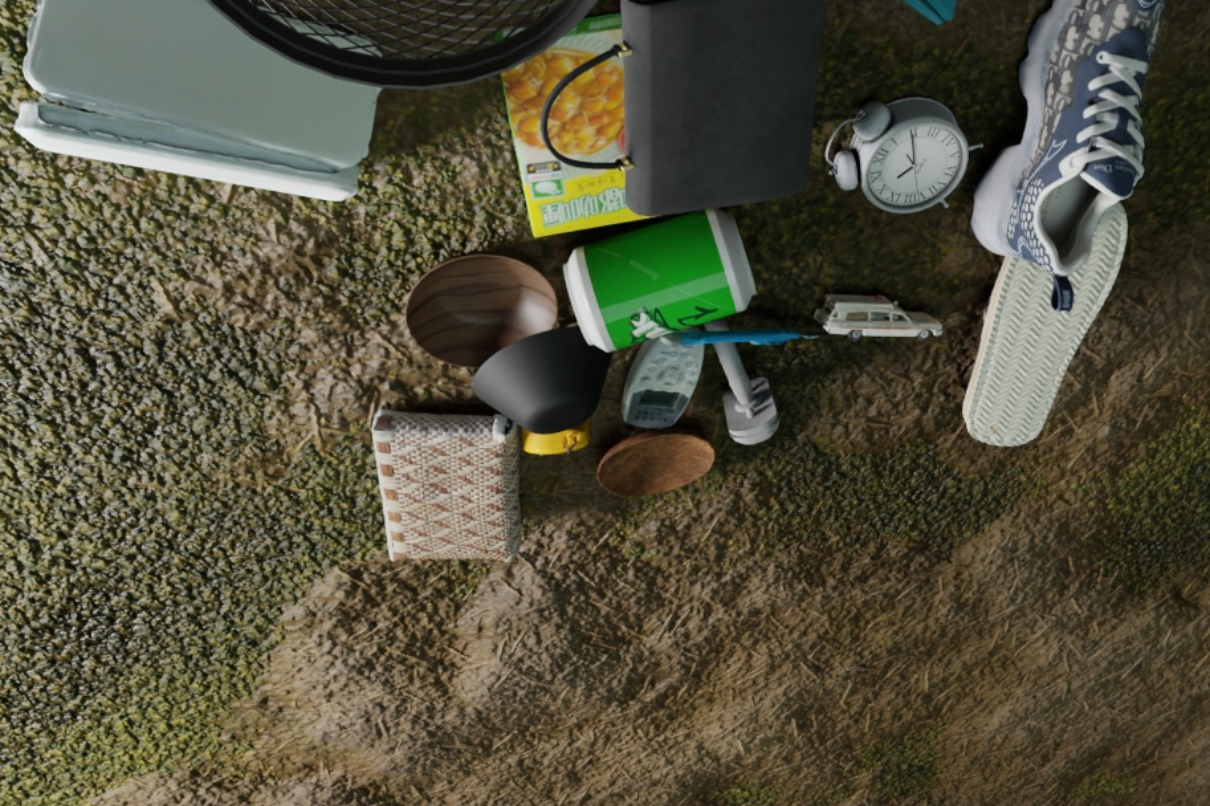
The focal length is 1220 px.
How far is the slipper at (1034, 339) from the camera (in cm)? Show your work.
Edges: (1116, 204), (995, 446)
Actual span across the view: about 25.1 cm
Span in pixels = sqrt((1116 - 995)^2 + (446 - 204)^2) = 271 px
Distance from the camera = focal length * actual span / span in pixels = 1220 * 25.1 / 271 = 113.0 cm
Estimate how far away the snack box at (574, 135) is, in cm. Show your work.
Edges: (587, 18), (621, 224)
Actual span across the view: about 15.5 cm
Span in pixels = sqrt((621 - 587)^2 + (224 - 18)^2) = 209 px
Distance from the camera = focal length * actual span / span in pixels = 1220 * 15.5 / 209 = 90.5 cm
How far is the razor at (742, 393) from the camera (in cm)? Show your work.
Edges: (725, 320), (755, 444)
Actual span across the view: about 11.3 cm
Span in pixels = sqrt((755 - 725)^2 + (444 - 320)^2) = 128 px
Distance from the camera = focal length * actual span / span in pixels = 1220 * 11.3 / 128 = 107.7 cm
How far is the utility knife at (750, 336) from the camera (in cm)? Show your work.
Edges: (663, 338), (818, 335)
Actual span across the view: about 13.5 cm
Span in pixels = sqrt((818 - 663)^2 + (338 - 335)^2) = 155 px
Distance from the camera = focal length * actual span / span in pixels = 1220 * 13.5 / 155 = 106.3 cm
